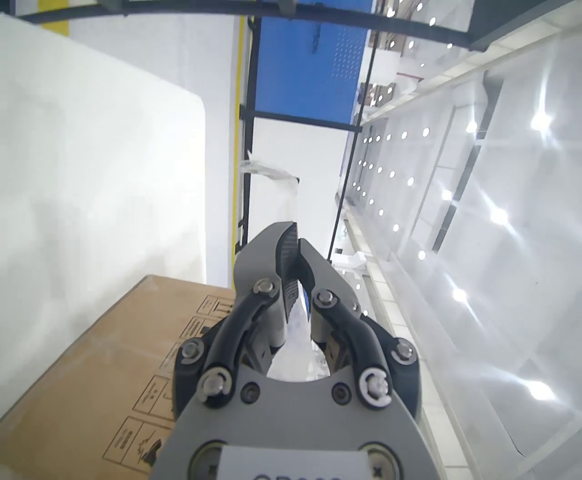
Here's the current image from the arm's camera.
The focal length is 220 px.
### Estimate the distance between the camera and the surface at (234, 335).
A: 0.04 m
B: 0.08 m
B: 0.08 m

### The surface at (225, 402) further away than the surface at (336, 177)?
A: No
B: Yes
A: No

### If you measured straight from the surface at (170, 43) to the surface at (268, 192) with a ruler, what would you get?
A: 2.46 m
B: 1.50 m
B: 1.50 m

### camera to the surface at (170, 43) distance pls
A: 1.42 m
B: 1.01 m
B: 1.01 m

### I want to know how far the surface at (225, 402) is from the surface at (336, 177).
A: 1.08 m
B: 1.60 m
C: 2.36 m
C: 2.36 m

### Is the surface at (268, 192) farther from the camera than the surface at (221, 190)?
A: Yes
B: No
A: Yes

